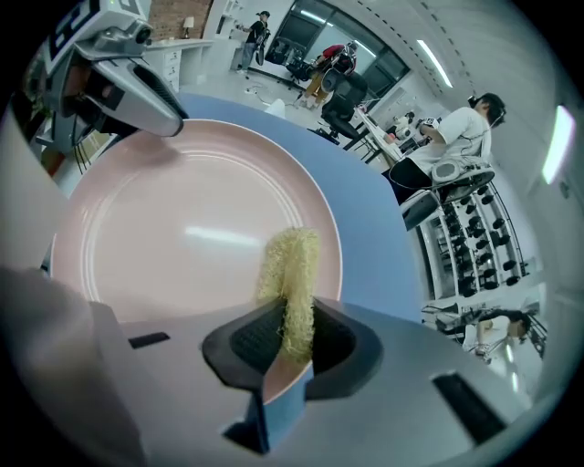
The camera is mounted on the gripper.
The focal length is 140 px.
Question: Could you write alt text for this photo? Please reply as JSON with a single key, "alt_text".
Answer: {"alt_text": "Fisheye view of a robot gripper holding a yellowish, rough-textured sponge over a pink plate on a blue table, with people in a bright room behind."}

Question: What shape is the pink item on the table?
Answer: Round

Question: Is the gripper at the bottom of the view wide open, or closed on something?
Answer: Closed on something

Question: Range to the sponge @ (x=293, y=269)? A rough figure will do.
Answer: 11 centimeters.

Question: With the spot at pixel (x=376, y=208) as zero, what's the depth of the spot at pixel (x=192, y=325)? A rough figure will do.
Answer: -18 centimeters.

